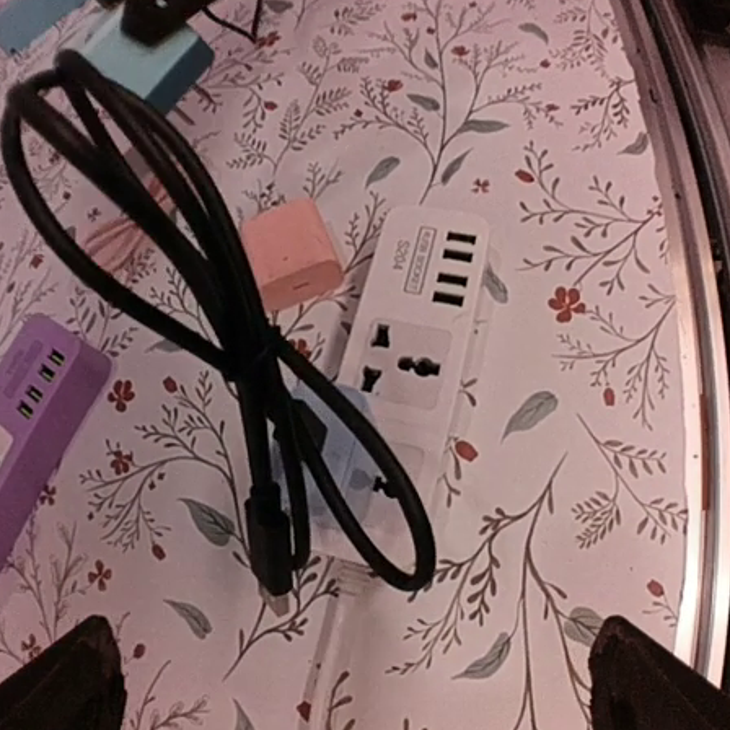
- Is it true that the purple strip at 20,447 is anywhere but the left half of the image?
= no
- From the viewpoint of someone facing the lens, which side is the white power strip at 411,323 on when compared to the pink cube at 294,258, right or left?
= left
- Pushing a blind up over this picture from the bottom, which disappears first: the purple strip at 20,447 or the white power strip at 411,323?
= the purple strip
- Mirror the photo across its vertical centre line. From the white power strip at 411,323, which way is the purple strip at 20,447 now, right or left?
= right
